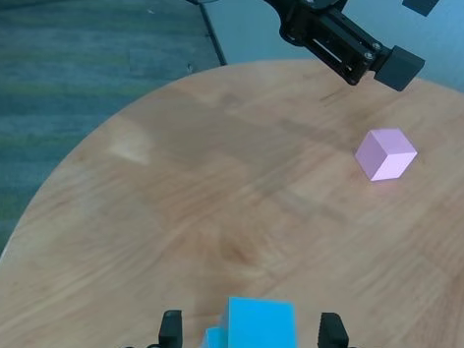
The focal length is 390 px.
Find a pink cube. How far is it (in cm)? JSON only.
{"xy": [385, 153], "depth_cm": 30.4}
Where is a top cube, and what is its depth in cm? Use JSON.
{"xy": [261, 334], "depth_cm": 16.0}
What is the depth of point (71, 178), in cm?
27.8
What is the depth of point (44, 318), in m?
0.216
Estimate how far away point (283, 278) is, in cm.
25.6
